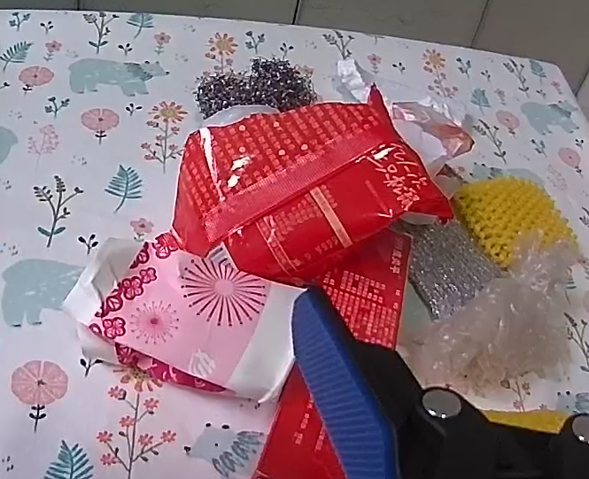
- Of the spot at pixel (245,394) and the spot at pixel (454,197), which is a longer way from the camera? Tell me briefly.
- The spot at pixel (454,197) is further.
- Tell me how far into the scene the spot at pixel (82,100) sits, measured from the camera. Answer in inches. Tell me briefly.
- Estimated at 12.2 in.
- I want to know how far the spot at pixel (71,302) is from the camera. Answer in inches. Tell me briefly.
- 7.3 in from the camera.
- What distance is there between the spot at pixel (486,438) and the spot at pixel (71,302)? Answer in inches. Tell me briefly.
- Roughly 6.1 in in a straight line.
